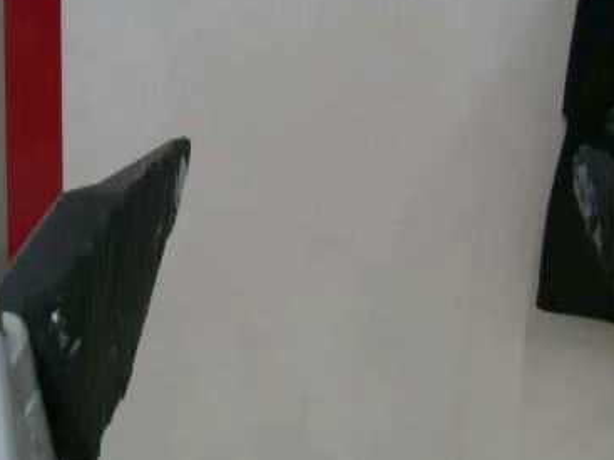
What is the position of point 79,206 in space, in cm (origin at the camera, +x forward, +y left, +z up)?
(10.5, 4.3, 0.4)

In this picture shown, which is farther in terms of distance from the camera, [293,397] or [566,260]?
[293,397]

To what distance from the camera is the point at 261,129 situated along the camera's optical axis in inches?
16.18

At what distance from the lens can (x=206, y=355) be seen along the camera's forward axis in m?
0.460

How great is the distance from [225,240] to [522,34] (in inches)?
9.86

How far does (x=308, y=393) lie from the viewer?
0.449 meters

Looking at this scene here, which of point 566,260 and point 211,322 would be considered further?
point 211,322

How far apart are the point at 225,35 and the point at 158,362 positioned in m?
0.213

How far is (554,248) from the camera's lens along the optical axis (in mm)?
369

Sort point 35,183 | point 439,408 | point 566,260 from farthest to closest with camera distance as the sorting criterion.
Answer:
point 35,183, point 439,408, point 566,260

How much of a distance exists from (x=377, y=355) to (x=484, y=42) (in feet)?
0.641

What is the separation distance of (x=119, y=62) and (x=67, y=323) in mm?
365

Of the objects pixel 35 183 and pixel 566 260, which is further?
pixel 35 183

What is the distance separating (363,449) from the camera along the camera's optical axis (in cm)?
44.9

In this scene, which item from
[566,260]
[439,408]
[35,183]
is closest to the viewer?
[566,260]

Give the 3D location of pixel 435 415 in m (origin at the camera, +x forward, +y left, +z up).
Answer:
(0.431, -0.102, -0.108)

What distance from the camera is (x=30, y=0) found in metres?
0.588

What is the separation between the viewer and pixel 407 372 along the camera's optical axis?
0.428 meters

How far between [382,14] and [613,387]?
267 millimetres

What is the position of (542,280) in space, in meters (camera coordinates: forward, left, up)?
(0.378, -0.167, -0.026)

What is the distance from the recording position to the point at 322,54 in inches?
15.36

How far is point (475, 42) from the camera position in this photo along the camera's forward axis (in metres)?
0.367

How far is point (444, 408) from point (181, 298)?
0.220 meters
